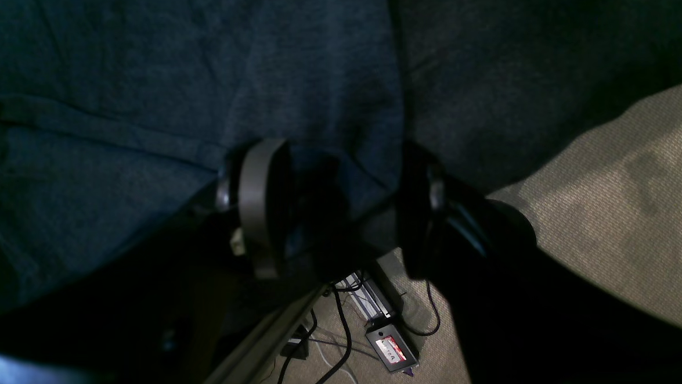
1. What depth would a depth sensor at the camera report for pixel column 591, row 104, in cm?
10.1
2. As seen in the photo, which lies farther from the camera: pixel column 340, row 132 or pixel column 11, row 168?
pixel column 11, row 168
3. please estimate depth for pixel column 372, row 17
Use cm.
9.9
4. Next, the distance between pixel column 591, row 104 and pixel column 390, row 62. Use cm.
6.5
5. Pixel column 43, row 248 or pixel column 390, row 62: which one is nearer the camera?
pixel column 390, row 62
